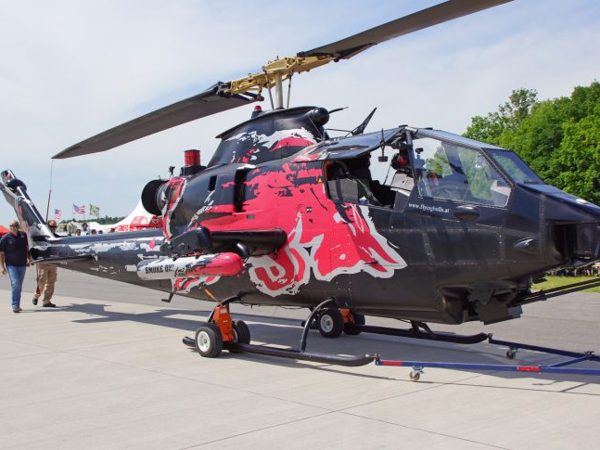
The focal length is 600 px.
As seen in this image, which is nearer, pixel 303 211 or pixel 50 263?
pixel 303 211

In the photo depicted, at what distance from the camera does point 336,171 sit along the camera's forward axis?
25.5 ft

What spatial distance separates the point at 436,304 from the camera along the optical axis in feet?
22.4

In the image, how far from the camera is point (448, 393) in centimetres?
601

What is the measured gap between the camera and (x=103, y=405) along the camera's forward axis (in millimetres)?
5833

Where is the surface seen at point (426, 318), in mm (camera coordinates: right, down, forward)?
(1479, 1098, 7047)

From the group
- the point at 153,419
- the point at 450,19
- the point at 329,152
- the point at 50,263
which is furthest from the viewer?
the point at 50,263

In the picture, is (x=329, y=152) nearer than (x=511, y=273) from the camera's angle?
No

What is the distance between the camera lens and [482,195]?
6.41 meters

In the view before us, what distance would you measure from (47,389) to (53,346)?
2.81m

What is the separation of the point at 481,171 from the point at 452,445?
10.1 feet

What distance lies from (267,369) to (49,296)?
8928mm

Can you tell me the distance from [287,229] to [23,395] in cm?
373

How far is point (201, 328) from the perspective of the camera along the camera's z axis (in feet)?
27.2

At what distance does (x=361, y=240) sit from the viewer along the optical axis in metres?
7.38

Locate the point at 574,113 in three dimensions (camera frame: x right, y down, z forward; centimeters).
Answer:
(2061, -836, 4518)

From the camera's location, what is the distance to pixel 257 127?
914 centimetres

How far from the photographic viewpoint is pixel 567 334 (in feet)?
31.3

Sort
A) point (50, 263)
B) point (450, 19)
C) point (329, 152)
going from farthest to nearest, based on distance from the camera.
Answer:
point (50, 263), point (329, 152), point (450, 19)

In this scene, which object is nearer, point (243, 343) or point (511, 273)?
point (511, 273)

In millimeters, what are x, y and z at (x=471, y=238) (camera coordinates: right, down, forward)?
(1821, 148, 6381)

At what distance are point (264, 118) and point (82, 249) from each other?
5341 millimetres

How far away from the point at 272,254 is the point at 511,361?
340 cm
